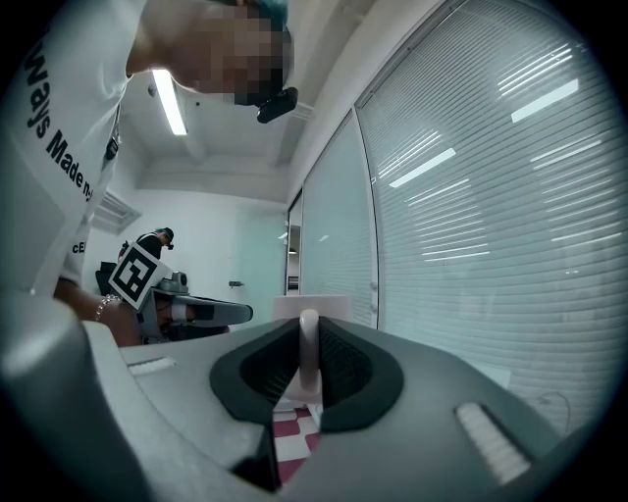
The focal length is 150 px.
- Along the viewing direction, how far away is point (419, 176)?
Options: 0.5 m | 1.8 m | 3.7 m | 0.9 m
- 0.5 m
- Along the viewing direction, how far away is point (308, 262)?
Options: 1.5 m | 0.7 m
- 1.5 m
- Along the viewing direction, how far away is point (359, 249)?
Options: 1.1 m | 0.8 m
- 0.8 m
